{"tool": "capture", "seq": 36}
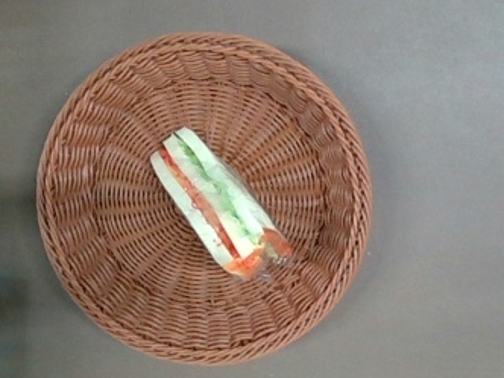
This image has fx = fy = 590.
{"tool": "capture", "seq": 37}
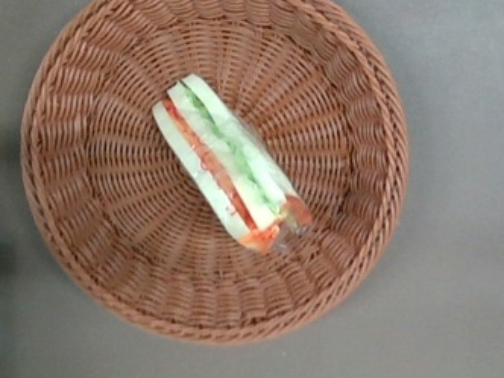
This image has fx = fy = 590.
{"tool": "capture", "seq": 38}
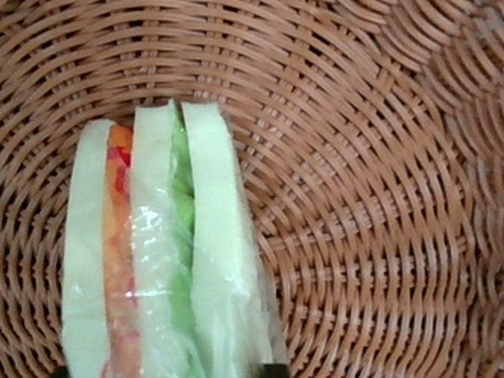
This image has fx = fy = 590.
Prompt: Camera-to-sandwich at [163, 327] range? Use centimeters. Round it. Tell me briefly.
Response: Around 15 centimeters.

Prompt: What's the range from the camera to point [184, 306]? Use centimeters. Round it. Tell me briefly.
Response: Approximately 15 centimeters.

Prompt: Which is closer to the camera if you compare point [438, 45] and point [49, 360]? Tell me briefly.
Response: It's point [438, 45].

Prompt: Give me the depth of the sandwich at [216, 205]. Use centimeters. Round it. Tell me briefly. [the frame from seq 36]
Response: Approximately 46 centimeters.

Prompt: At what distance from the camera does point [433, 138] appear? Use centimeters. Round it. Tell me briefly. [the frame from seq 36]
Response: Depth: 55 centimeters.

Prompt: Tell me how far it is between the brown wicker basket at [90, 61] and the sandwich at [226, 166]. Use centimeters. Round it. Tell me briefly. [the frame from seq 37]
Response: Close to 15 centimeters.

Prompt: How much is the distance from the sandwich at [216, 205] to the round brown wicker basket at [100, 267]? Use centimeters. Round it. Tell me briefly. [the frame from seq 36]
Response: Around 16 centimeters, point to point.

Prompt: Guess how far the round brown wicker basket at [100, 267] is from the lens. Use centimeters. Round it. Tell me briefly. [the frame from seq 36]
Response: Roughly 55 centimeters from the viewpoint.

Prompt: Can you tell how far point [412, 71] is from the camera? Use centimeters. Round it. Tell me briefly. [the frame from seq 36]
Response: About 55 centimeters.

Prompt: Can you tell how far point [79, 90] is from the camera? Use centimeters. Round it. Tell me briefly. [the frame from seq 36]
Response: About 50 centimeters from the camera.

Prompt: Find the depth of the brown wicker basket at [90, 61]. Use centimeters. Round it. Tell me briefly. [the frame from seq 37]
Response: That's 45 centimeters.

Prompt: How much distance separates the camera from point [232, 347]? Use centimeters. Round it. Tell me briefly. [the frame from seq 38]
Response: 15 centimeters from the camera.

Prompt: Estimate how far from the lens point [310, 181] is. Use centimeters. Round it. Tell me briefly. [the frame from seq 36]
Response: It's 55 centimeters away.

